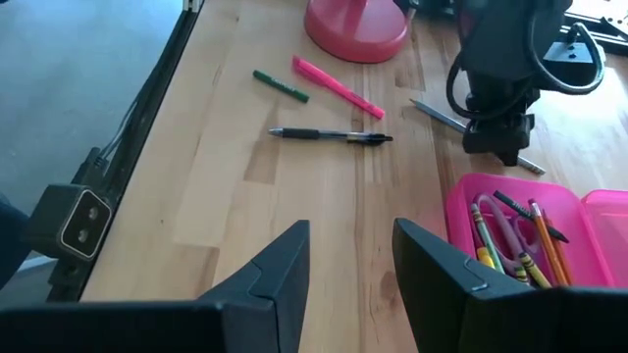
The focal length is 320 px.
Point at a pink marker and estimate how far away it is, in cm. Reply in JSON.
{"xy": [306, 69], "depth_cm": 39.3}
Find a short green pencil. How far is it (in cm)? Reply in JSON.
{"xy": [271, 81], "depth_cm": 37.5}
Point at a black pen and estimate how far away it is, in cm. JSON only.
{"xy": [369, 138], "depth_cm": 35.8}
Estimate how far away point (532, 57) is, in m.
0.238
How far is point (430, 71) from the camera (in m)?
0.448
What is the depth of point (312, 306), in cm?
26.7
